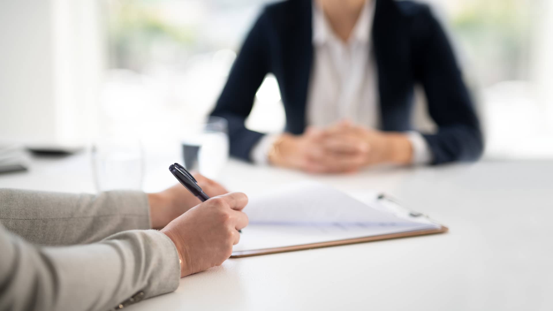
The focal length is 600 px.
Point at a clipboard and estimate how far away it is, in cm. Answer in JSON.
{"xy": [358, 240], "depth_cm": 68.2}
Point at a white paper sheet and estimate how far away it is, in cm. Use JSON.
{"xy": [316, 218], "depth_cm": 72.5}
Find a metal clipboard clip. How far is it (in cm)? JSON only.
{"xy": [400, 208], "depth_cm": 76.8}
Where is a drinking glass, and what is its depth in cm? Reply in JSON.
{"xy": [206, 147], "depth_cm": 95.3}
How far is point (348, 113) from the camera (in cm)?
140.5
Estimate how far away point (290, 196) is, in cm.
73.8
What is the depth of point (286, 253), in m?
0.66
